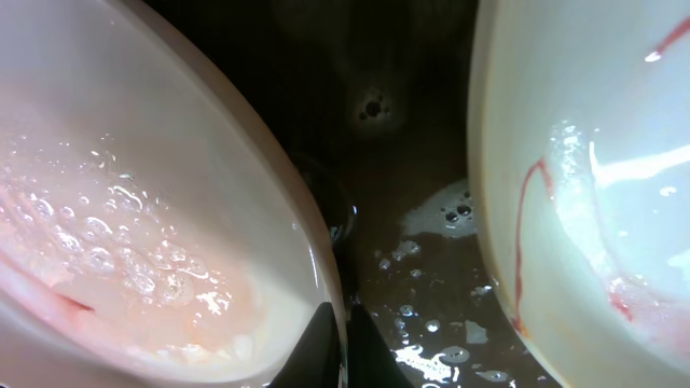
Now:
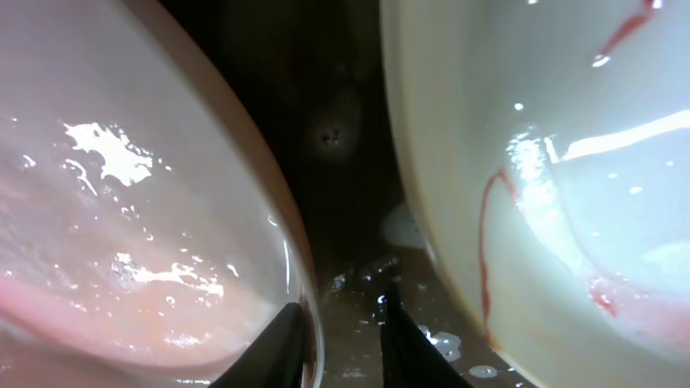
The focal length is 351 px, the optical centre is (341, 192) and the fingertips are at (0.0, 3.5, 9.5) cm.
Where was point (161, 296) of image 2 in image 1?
[181, 306]
